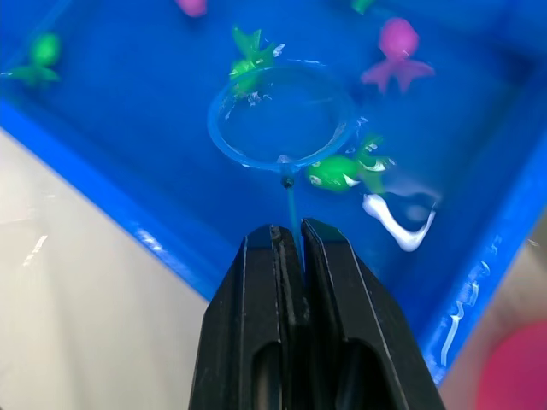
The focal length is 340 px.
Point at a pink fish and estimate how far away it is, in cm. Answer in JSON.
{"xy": [399, 38], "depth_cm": 16.3}
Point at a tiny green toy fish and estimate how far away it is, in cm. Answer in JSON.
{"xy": [337, 174], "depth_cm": 15.3}
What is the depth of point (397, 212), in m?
0.155
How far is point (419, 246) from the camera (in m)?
0.148
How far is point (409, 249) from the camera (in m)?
0.149
